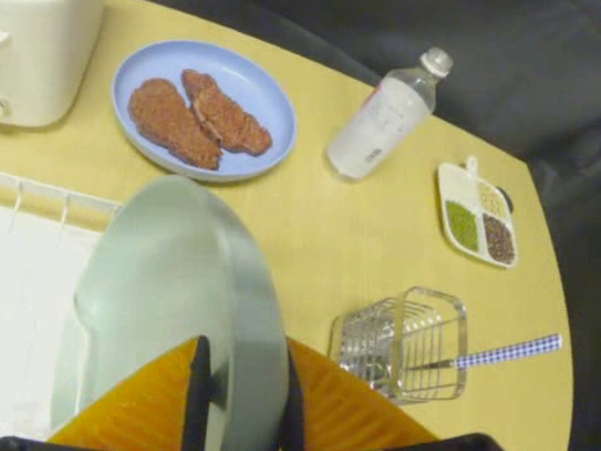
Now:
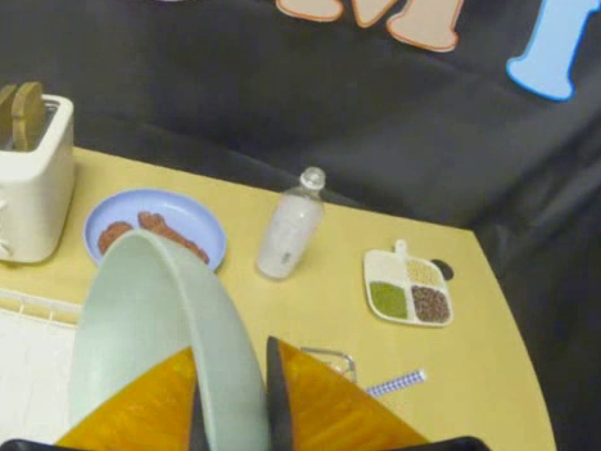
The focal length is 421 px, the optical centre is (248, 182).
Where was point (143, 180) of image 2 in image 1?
[192, 32]
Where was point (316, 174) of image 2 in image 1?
[441, 57]
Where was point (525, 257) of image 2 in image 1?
[567, 205]
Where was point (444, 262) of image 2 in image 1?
[507, 193]
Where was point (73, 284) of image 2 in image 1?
[92, 163]
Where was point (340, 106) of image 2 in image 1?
out of view
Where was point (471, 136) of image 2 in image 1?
[553, 66]
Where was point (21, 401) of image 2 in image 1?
[11, 350]
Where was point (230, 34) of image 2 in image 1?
out of view
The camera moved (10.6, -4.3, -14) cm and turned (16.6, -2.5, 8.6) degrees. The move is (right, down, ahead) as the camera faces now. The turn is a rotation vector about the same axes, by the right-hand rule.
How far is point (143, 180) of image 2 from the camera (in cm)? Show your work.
Same point in image 1: (192, 32)
Lens distortion: too large to triangulate
Depth: about 73.7 cm
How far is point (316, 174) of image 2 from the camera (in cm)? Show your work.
Same point in image 1: (441, 57)
Lens distortion: too large to triangulate
Depth: about 53.0 cm
